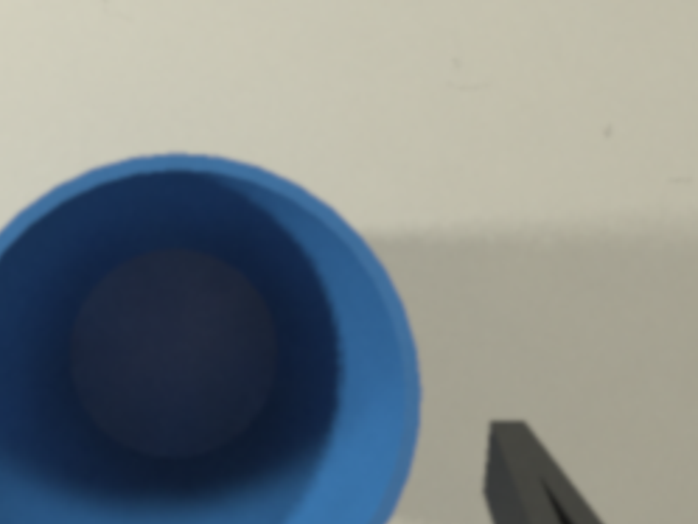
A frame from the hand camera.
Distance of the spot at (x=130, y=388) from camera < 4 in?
No
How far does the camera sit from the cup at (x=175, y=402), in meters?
Around 0.27 m
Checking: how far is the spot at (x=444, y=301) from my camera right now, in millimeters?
Around 286 mm
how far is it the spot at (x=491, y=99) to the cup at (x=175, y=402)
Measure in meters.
Around 0.12 m
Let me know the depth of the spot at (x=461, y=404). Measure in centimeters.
Around 29 cm
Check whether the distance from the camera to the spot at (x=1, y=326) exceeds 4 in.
Yes
